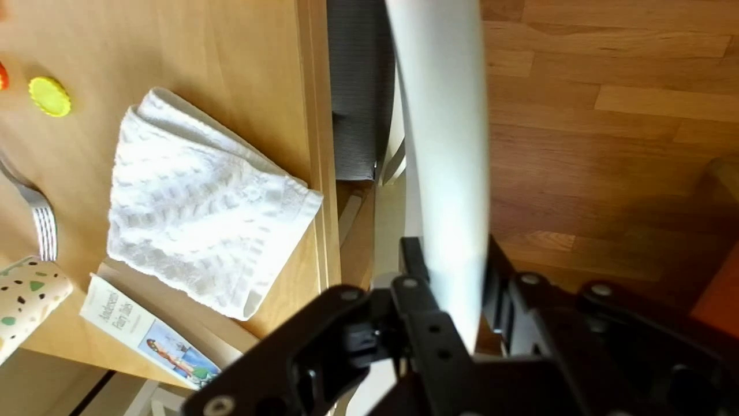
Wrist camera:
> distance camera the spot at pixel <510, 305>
134 millimetres.
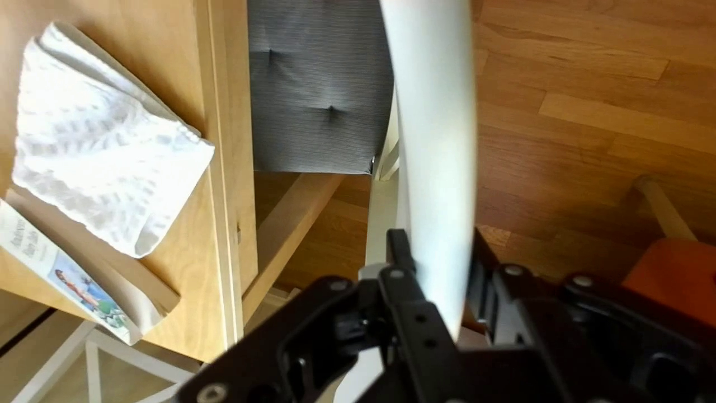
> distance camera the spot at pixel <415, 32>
112 millimetres.
